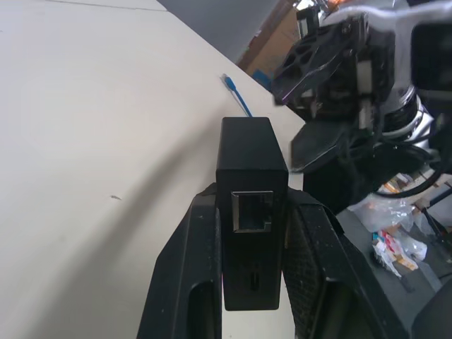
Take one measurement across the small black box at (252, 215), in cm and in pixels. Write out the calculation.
True size ≈ 6.9 cm
Endpoints: (252, 118), (252, 309)
Size in the image = 309 − 118 = 191 px
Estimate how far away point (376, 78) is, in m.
0.166
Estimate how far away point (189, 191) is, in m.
0.248
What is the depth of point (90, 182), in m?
0.191
